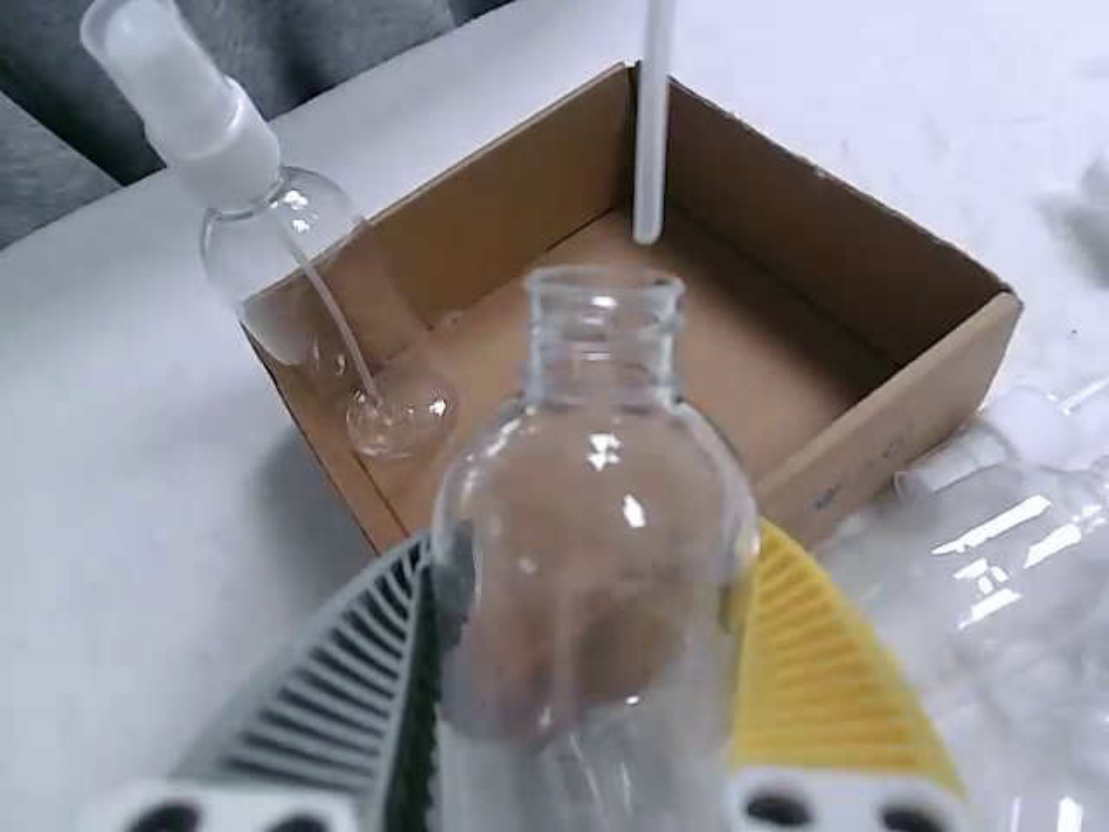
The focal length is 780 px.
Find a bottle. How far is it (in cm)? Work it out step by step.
Position in the image: (290, 255)
Opposite edges: (203, 259), (330, 180)
Size in the image = √((330 − 203)² + (259 − 180)²) = 150 px
Physical size ≈ 3.6 cm
Distance from the camera = focal length × physical size / size in the image = 780 × 3.6 / 150 = 18.7 cm
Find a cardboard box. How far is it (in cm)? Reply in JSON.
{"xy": [844, 337], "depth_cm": 25.7}
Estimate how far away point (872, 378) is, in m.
0.24
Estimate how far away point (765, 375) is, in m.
0.26
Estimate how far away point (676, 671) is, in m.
0.10
